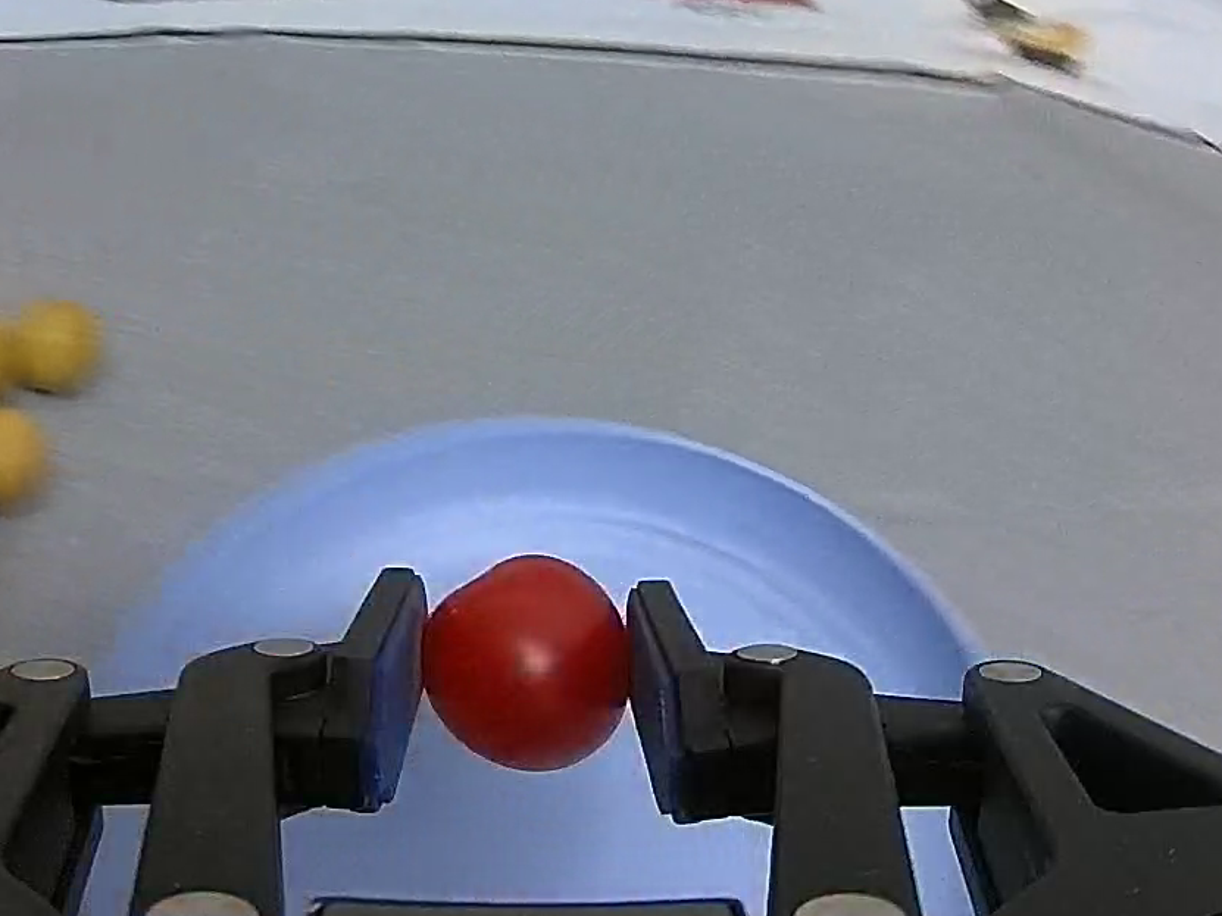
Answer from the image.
The breadth of the red tomato is about 26 millimetres.
Looking at the red tomato and the blue plate at column 762, row 556, the camera sits closer to the red tomato.
The camera's distance to the yellow ball-shaped fruit at column 3, row 450 comes out to 263 millimetres.
Between the yellow ball-shaped fruit at column 3, row 450 and the blue plate at column 762, row 556, the distance is 194 millimetres.
